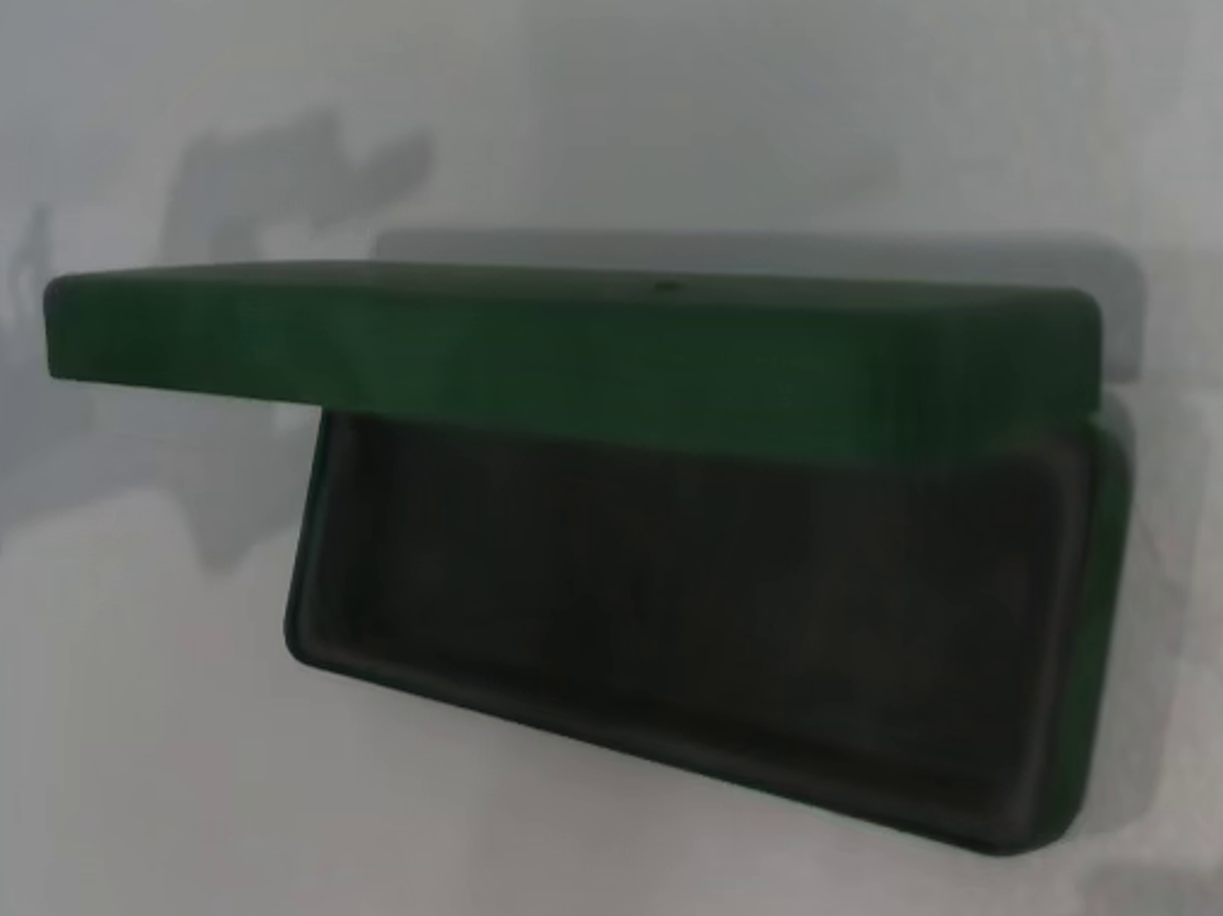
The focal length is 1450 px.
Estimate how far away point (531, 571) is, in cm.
26.2
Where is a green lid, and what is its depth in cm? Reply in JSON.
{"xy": [749, 368], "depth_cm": 16.3}
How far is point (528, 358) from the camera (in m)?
0.181
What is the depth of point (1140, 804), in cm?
20.5
